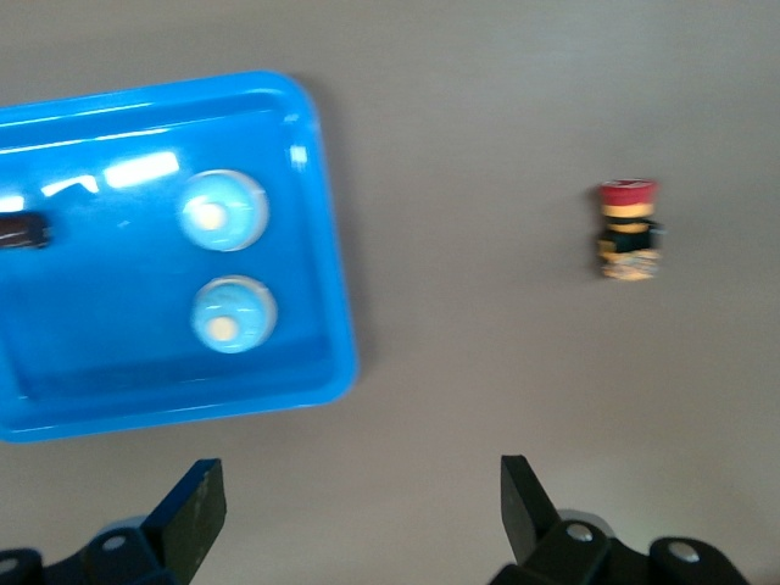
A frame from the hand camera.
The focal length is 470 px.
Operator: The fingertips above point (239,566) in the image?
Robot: yes
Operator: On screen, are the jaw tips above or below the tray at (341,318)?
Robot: below
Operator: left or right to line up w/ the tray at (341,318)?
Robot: left
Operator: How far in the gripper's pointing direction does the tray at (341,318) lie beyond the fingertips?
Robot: 21.6 cm
